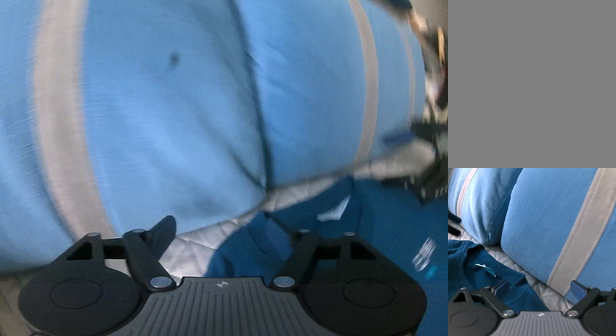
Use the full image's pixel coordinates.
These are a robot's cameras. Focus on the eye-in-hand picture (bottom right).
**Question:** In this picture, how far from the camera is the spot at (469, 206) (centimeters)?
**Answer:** 25.2 centimeters

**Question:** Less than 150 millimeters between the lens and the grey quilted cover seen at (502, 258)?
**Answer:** no

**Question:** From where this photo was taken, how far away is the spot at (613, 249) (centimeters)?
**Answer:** 12.1 centimeters

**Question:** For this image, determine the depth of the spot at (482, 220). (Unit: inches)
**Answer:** 9.9 inches

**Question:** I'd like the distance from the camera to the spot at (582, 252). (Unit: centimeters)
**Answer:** 14.7 centimeters

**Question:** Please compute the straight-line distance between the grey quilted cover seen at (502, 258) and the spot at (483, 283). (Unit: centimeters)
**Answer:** 8.5 centimeters

